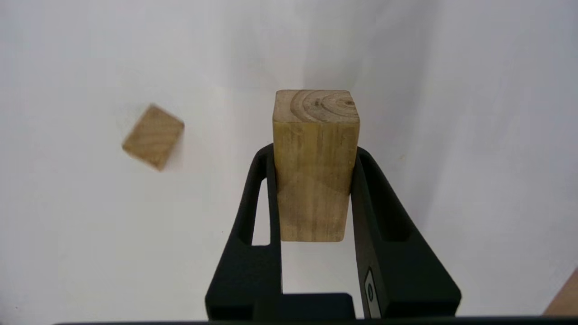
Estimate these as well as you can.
- Compared to the arched block at (315,167), is the triangular block at (153,136) more to the left or to the right in this photo?
a: right b: left
- b: left
- The arched block at (315,167) doesn't move, so does the triangular block at (153,136) have to travel farther from the camera or closer to the camera to get to it?
a: farther b: closer
- b: closer
- In this gripper camera view, is the arched block at (315,167) narrow enough to fit between fingers that open to 60 mm?
a: Yes b: No
- a: Yes
